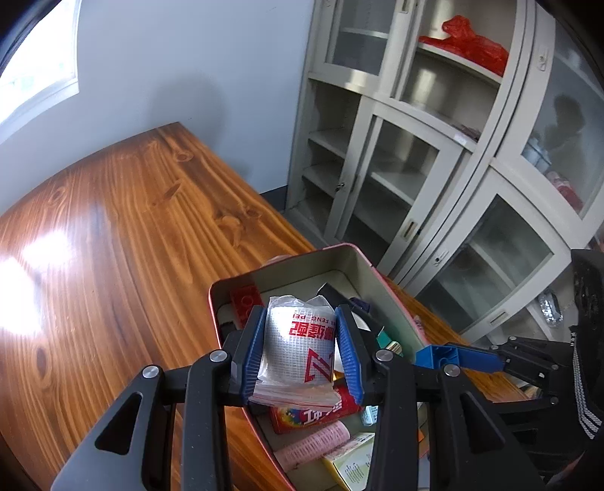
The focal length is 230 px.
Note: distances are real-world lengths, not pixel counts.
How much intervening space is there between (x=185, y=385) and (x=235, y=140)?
3.467 ft

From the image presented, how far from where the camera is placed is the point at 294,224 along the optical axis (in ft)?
4.800

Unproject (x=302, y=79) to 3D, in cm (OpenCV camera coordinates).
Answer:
(2.2, -82.0, 88.3)

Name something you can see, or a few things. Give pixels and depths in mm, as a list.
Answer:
- wooden table [113, 234]: 299 mm
- plastic-wrapped roll [300, 347]: 102 mm
- pink-rimmed tin box [230, 281]: 225 mm
- blue building block [440, 355]: 143 mm

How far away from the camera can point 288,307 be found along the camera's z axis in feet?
0.365

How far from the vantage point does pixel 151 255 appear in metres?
0.289

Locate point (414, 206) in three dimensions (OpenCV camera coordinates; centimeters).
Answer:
(44.3, -17.4, 79.6)

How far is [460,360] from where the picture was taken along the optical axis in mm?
139

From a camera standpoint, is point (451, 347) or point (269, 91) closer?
point (451, 347)

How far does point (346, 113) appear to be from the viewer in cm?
119.9

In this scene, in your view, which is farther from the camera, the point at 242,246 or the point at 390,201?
the point at 390,201

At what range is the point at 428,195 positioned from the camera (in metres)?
0.729

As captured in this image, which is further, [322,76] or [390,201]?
[390,201]

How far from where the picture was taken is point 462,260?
3.023 ft

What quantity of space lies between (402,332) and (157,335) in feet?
0.923

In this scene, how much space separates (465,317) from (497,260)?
1.131 ft

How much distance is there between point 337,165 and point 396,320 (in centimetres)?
135.6

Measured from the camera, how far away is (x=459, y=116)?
0.727 metres
